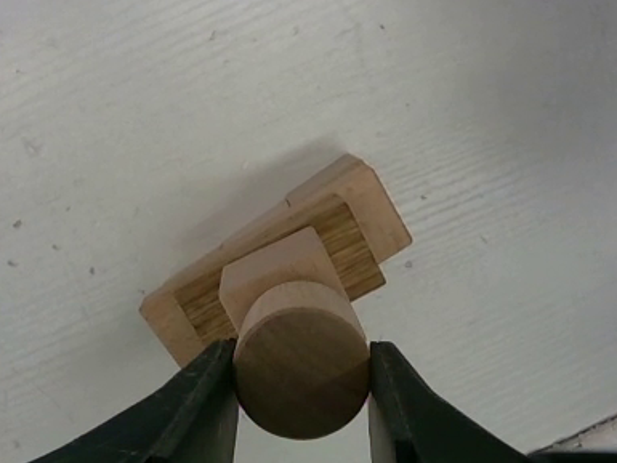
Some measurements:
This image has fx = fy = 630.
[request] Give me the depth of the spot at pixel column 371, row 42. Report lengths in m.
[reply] Maybe 0.237 m.
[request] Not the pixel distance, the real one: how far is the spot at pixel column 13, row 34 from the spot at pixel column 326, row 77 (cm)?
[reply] Just about 11.1 cm.
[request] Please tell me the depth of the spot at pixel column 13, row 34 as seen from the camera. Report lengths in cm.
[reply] It's 22.7 cm away.
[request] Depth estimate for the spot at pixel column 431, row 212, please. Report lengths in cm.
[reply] Around 25.1 cm.
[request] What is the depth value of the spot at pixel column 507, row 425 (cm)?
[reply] The camera is 27.4 cm from the spot at pixel column 507, row 425.
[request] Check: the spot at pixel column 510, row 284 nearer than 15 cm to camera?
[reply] no
